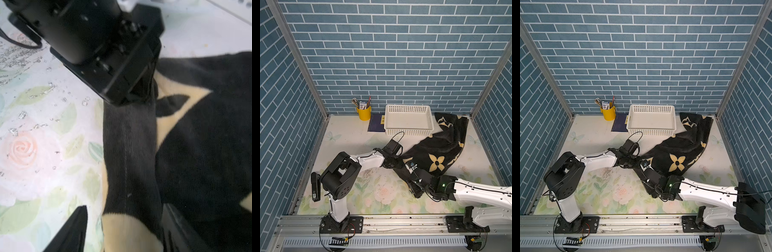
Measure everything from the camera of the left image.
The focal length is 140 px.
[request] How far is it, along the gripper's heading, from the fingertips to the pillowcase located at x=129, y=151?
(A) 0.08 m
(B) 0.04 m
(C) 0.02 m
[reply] A
